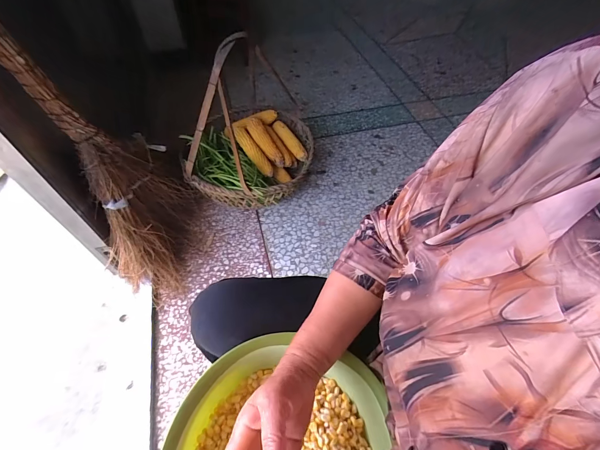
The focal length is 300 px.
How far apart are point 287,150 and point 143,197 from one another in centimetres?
53.2

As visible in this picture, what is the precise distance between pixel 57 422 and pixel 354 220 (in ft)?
3.187

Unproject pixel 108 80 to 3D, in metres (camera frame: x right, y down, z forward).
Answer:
(-0.963, -0.728, 1.498)

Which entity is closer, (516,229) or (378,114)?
(516,229)

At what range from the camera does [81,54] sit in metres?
1.340

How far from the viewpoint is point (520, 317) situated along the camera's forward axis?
195mm

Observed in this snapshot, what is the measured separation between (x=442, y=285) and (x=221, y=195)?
0.789 metres

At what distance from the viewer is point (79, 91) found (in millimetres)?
1475

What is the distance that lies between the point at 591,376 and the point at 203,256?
3.034ft

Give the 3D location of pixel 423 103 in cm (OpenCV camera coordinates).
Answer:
(67.4, -66.4, 162.3)

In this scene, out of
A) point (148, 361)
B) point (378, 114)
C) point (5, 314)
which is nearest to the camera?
point (148, 361)

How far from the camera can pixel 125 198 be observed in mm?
754

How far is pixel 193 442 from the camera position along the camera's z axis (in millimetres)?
366

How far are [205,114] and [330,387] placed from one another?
75.6 cm

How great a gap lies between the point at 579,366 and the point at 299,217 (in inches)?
36.22

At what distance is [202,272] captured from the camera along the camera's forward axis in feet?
3.033

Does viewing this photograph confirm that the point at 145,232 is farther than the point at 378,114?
No

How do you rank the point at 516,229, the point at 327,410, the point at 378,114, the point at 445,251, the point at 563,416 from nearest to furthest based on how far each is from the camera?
1. the point at 563,416
2. the point at 516,229
3. the point at 445,251
4. the point at 327,410
5. the point at 378,114

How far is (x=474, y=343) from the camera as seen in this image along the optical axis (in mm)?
220

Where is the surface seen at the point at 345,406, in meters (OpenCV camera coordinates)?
(0.063, 0.251, 0.412)

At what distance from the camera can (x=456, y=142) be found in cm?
26.2

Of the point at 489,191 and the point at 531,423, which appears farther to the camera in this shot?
the point at 489,191

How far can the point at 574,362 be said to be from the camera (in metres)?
0.168
